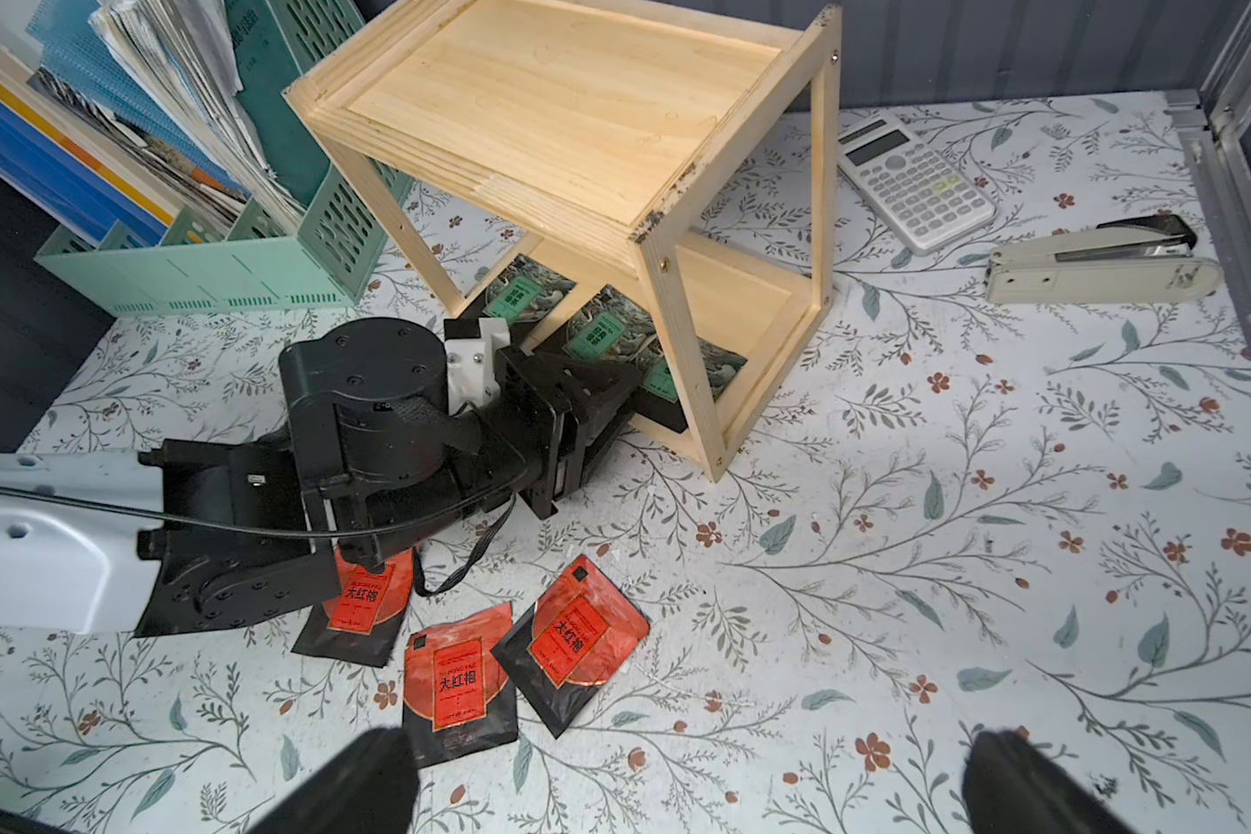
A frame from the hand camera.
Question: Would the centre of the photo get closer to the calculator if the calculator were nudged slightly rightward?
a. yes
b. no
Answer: b.

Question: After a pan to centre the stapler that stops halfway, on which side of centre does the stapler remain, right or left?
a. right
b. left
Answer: a.

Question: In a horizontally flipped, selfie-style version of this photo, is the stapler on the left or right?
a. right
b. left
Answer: b.

